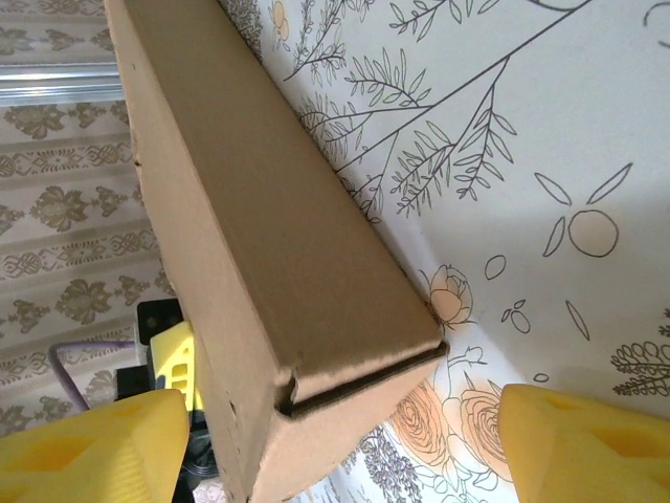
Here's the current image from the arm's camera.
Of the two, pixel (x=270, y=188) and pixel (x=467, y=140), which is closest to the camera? pixel (x=467, y=140)
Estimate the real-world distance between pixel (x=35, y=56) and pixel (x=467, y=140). 0.679 m
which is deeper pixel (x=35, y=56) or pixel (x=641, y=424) pixel (x=35, y=56)
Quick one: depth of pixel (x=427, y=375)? 0.132 m
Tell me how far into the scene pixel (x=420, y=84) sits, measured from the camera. 0.106 m
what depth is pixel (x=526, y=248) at 0.090 m
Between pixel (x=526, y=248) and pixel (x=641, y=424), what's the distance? 0.038 m
